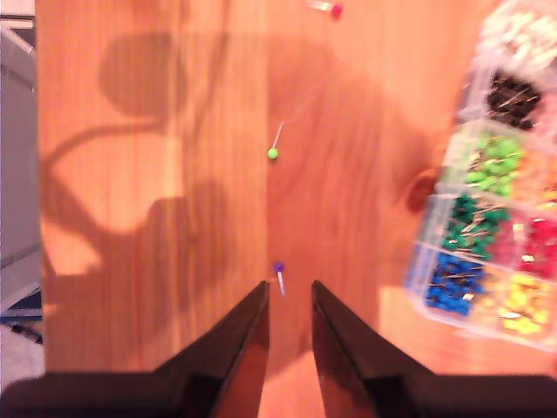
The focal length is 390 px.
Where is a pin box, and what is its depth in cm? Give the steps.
Location: (482, 278)
Endpoints: (481, 30), (481, 333)
Size in the image = 333 - 30 = 303 px
Actual size ≈ 12.1 cm
Depth = focal length · actual size / size in the image = 390 · 12.1 / 303 = 15.6 cm
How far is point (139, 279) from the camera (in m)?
0.156
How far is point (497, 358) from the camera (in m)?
0.171
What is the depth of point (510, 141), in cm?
15.5
